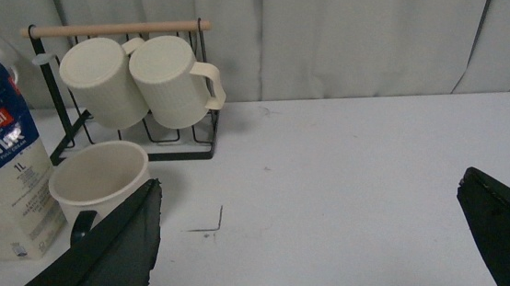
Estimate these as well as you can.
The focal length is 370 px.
I need to move sideways to line up with the milk at pixel (x=3, y=164), and the move is 24.8 cm to the left.
Relative to the end effector, the cup at pixel (x=99, y=177) falls on the left.
